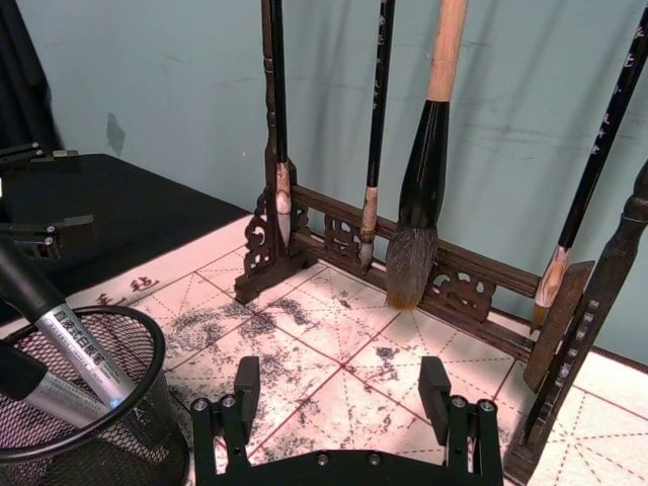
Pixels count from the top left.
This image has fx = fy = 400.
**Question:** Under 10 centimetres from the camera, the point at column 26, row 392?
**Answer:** No

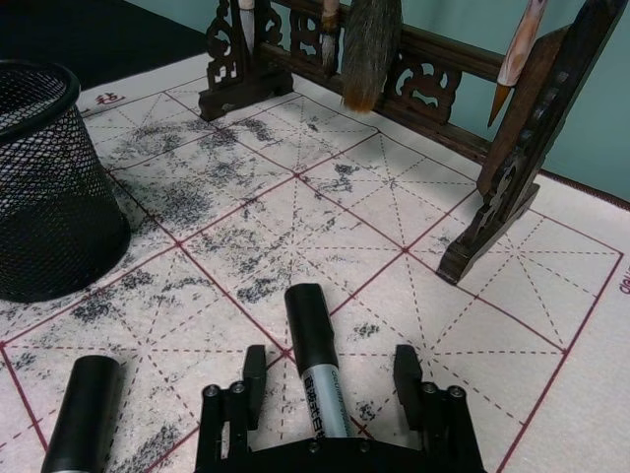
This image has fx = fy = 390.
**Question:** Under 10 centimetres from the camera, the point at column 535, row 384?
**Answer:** No

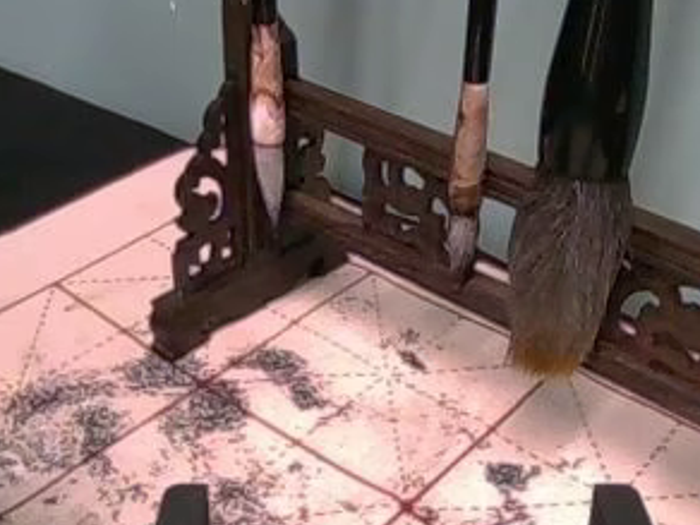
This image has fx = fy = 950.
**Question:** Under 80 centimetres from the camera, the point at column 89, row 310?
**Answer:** Yes

